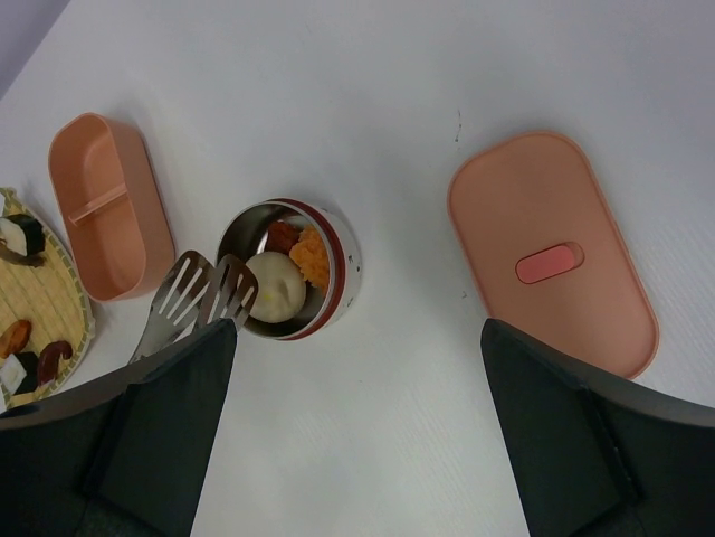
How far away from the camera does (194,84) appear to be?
0.432 metres

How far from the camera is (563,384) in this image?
0.298ft

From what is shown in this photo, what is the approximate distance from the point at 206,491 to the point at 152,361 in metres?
0.425

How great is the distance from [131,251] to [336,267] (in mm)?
271

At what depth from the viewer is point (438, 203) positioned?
0.348 meters

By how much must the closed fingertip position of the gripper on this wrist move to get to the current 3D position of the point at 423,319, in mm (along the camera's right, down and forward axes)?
(52, 18, 209)

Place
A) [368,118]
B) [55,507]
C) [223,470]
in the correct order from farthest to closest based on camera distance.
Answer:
[223,470] → [368,118] → [55,507]

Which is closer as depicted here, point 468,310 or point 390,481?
point 468,310

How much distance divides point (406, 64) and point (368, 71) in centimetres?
3.3

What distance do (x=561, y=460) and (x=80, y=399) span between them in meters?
0.098

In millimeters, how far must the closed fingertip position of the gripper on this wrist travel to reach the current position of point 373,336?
229

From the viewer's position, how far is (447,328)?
1.151 ft

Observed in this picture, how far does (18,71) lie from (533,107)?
23.86 inches

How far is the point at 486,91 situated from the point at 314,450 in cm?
34.0

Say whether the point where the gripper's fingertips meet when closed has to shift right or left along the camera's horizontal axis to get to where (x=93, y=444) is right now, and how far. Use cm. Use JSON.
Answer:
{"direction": "left", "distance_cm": 4.3}

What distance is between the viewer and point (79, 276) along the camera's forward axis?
1.480 ft

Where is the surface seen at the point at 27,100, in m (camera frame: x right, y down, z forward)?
(-0.410, -0.212, 0.530)

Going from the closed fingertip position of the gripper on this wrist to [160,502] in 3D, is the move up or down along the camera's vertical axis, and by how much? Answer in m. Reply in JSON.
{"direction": "down", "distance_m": 0.031}

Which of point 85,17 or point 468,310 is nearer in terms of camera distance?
point 468,310

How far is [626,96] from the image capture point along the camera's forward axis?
0.966 feet

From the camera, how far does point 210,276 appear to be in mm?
305

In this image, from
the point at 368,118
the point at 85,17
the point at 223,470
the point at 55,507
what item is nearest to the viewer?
the point at 55,507

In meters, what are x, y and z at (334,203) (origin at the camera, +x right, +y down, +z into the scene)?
(-0.024, -0.061, 0.382)

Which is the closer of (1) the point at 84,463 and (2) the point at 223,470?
(1) the point at 84,463

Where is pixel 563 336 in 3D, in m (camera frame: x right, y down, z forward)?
(0.145, 0.045, 0.314)

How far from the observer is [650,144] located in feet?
0.954

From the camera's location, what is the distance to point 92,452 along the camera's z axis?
7.2cm
